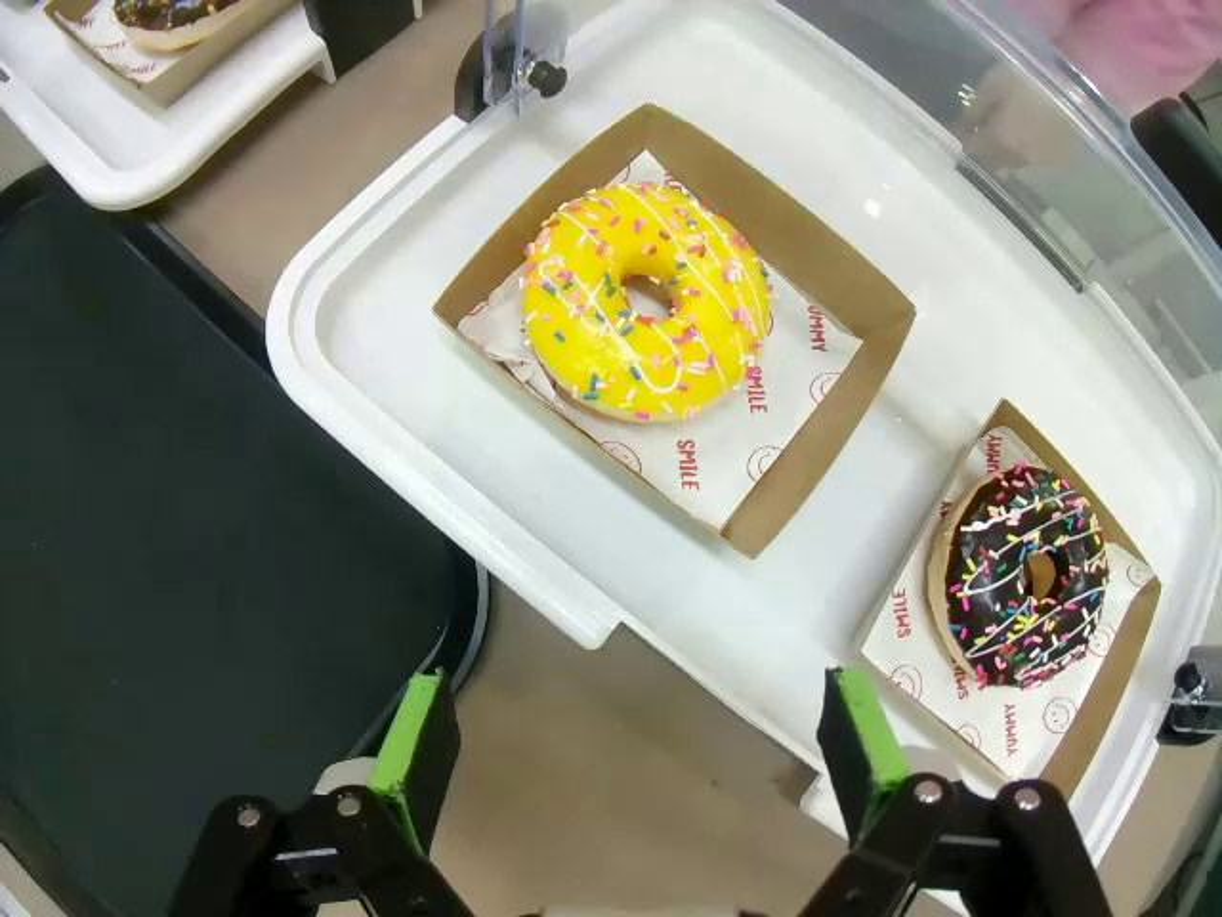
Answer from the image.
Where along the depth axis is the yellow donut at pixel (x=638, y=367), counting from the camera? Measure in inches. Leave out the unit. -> 9.2
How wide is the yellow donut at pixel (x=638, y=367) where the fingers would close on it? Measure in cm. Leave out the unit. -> 8.9
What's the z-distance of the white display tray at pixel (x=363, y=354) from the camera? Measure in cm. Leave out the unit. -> 24.7
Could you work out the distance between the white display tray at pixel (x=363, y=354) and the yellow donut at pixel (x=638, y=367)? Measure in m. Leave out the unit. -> 0.105
